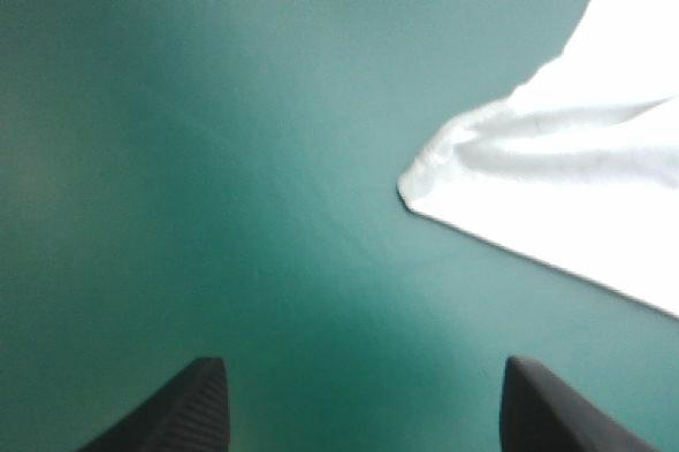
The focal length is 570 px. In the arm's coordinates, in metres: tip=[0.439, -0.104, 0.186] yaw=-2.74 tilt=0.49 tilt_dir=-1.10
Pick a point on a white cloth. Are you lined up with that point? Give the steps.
White cloth: at (596, 171)
Going straight down, the gripper lands at: (378, 359)
Offset right in the picture ≈ 0.092 m
Offset up in the picture ≈ 0.074 m
Picture right, in the arm's axes = (cos(yaw), sin(yaw)) = (cos(-2.74), sin(-2.74)) = (-0.920, -0.391)
Picture up, in the arm's axes = (-sin(yaw), cos(yaw)) = (0.391, -0.920)
Move = offset right * picture right + offset up * picture up = 0.092 * (-0.920, -0.391) + 0.074 * (0.391, -0.920) = (-0.056, -0.104) m
Target = tip + move = (0.439, -0.104) + (-0.056, -0.104) = (0.383, -0.208) m
Distance to move = sqrt((-0.056)^2 + (-0.104)^2) = 0.118 m
Lined up (within 0.02 m)? 0.118 >= 0.02, so no
